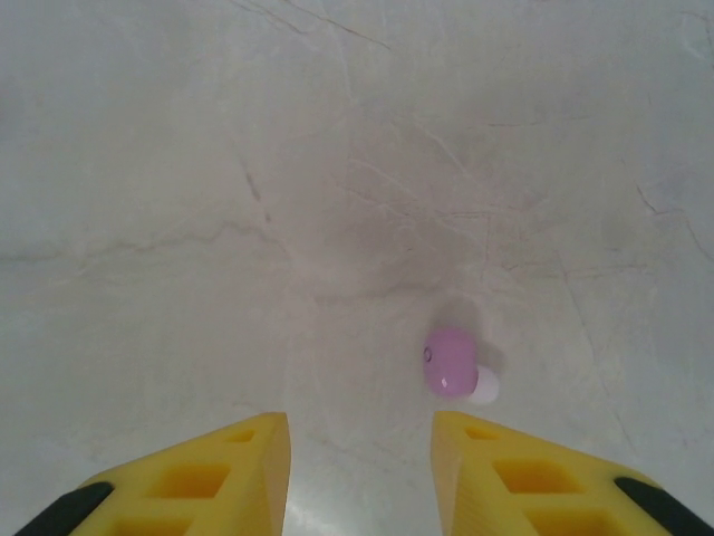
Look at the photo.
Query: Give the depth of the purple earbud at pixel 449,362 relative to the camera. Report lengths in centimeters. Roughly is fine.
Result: 13 cm
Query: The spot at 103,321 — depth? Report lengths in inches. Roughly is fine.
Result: 6 in
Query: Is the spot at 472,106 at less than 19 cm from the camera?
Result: yes
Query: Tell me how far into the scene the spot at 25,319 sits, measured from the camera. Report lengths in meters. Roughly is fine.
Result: 0.16 m
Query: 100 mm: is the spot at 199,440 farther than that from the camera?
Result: no
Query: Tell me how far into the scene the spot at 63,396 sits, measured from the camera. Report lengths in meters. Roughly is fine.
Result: 0.16 m
